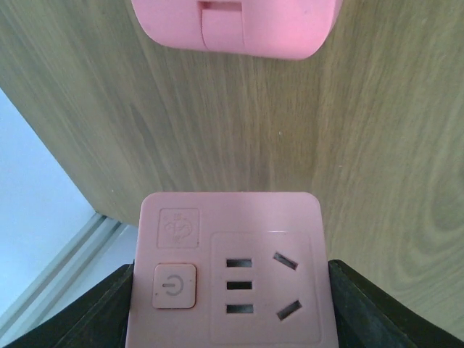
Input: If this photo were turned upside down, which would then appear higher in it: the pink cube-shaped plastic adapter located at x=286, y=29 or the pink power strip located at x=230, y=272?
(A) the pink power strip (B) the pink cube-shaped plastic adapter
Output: A
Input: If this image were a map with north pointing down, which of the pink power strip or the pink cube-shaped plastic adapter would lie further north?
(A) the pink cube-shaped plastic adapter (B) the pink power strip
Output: B
